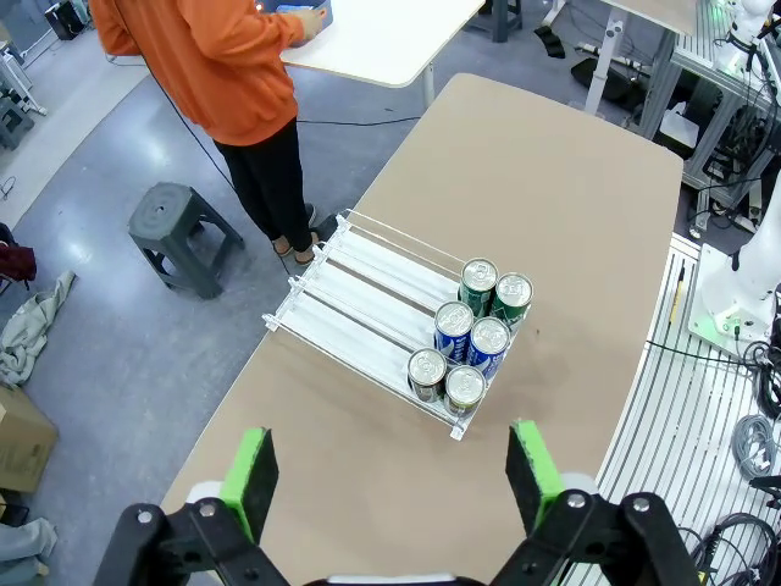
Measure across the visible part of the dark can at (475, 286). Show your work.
Actual size ≈ 4.7 cm
Edge pixels: (460, 285), (493, 289)
Size in pixels = √((493 − 460)² + (289 − 285)²) = 33 px
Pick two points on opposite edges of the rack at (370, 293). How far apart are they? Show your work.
Actual size ≈ 25.9 cm
Edge pixels: (363, 375), (437, 249)
Size in pixels = √((437 − 363)² + (375 − 249)²) = 146 px
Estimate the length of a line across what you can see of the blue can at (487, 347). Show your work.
Actual size ≈ 4.9 cm
Edge pixels: (470, 340), (504, 354)
Size in pixels = √((504 − 470)² + (354 − 340)²) = 37 px
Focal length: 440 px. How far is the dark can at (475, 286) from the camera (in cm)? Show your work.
Depth = focal length × actual size / size in pixels = 440 × 4.7 / 33 = 62.7 cm
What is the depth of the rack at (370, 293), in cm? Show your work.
Depth = focal length × actual size / size in pixels = 440 × 25.9 / 146 = 78.1 cm
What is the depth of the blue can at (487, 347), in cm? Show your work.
Depth = focal length × actual size / size in pixels = 440 × 4.9 / 37 = 58.3 cm
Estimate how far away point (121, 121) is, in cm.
248.7
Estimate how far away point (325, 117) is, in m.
2.239
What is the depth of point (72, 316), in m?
1.854
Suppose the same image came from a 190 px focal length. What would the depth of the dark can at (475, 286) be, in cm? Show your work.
Depth = focal length × actual size / size in pixels = 190 × 4.7 / 33 = 27.1 cm
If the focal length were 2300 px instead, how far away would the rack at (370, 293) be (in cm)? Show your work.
Depth = focal length × actual size / size in pixels = 2300 × 25.9 / 146 = 408.0 cm
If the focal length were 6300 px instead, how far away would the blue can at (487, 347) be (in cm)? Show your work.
Depth = focal length × actual size / size in pixels = 6300 × 4.9 / 37 = 834.3 cm
